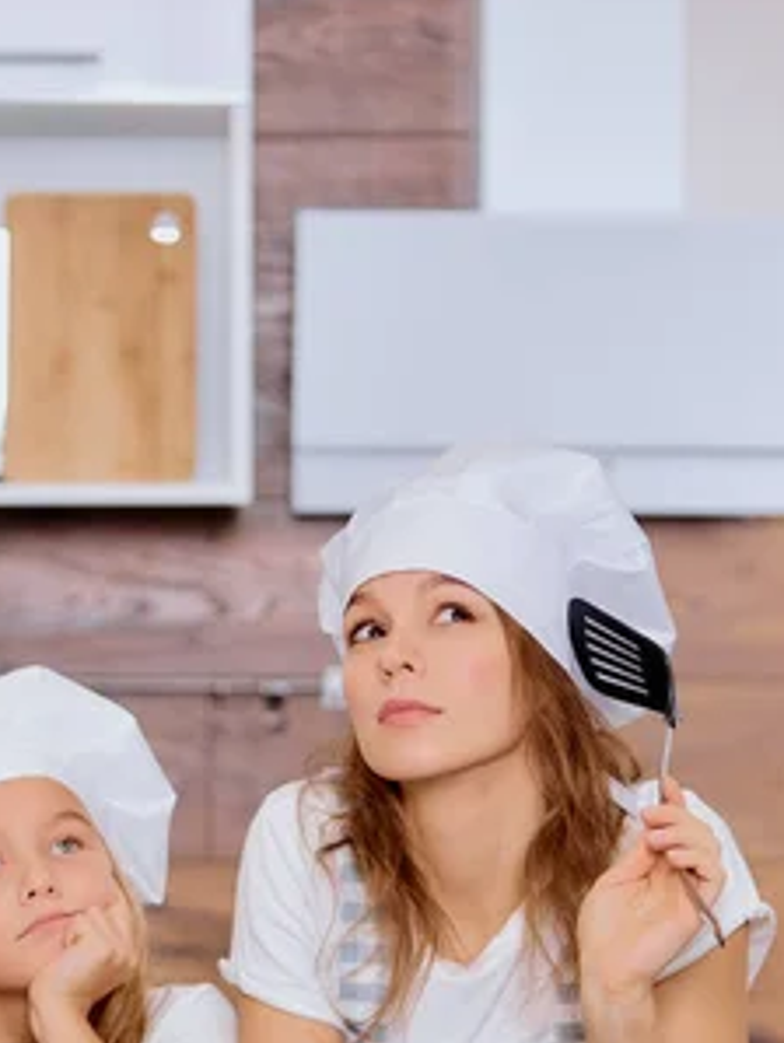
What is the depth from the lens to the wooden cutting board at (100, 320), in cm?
300.2
